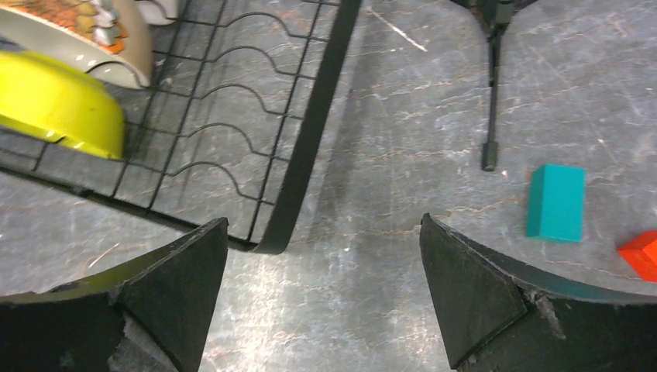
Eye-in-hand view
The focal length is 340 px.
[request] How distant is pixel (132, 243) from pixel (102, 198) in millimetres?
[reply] roughly 60 mm
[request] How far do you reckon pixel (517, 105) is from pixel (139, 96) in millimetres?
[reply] roughly 340 mm
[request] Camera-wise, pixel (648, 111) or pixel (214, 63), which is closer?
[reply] pixel (648, 111)
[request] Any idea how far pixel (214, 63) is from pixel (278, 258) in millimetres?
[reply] roughly 195 mm
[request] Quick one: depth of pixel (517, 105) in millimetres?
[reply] roughly 262 mm
